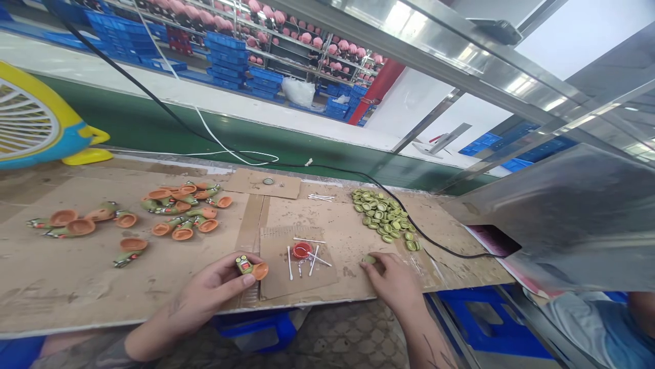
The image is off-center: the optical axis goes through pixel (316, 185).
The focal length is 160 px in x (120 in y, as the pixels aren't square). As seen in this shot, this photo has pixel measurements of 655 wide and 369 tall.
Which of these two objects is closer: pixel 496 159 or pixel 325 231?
pixel 325 231

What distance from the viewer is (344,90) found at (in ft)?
15.664

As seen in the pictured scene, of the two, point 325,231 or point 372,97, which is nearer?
point 325,231

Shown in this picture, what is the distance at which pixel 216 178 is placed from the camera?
1.438ft

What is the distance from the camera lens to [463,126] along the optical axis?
3.491 feet

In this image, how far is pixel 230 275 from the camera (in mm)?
249

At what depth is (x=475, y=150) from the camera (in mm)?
1846

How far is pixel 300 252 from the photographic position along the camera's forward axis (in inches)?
13.94

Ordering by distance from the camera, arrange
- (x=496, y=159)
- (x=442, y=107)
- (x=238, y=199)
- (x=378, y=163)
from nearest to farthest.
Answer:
(x=238, y=199) → (x=496, y=159) → (x=442, y=107) → (x=378, y=163)

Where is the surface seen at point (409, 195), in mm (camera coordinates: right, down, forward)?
(384, 56, 664)

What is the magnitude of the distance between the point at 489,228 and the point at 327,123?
42.93 inches

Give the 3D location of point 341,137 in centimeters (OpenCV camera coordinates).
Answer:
(13.6, -36.1, 90.9)

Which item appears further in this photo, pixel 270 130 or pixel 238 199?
pixel 270 130

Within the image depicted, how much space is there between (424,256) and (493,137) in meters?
2.231

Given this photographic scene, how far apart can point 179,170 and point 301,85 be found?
134.23 inches

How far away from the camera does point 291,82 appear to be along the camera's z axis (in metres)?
2.764

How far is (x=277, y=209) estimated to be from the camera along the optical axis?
417mm

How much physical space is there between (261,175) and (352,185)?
323mm

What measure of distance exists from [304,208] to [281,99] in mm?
3405

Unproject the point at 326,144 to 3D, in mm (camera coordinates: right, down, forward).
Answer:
(50, -285, 830)

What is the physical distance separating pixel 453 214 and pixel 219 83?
380.4 cm

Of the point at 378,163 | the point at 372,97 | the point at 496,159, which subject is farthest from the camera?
the point at 372,97

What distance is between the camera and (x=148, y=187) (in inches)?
14.34
